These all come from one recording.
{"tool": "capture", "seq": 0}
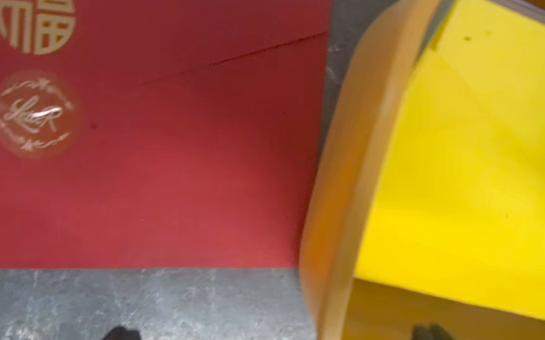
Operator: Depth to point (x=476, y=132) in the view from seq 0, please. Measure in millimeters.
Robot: 136
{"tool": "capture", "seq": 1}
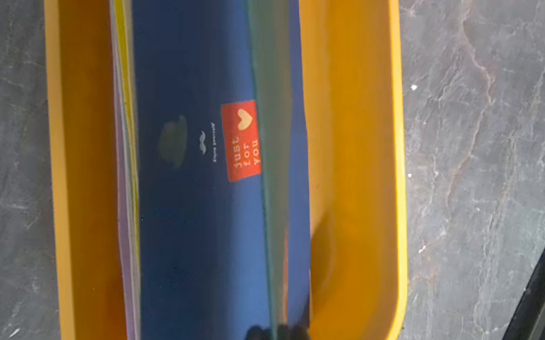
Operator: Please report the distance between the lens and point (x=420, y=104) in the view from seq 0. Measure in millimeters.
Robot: 127
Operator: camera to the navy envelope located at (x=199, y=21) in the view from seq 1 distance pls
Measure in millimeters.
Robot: 185
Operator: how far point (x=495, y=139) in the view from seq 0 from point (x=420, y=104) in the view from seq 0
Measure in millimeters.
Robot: 31
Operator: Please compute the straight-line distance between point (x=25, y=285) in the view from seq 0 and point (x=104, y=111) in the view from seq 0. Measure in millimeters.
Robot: 67
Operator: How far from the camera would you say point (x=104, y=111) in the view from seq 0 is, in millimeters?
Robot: 153
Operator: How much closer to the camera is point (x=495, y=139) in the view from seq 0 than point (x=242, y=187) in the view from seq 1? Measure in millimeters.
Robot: 68
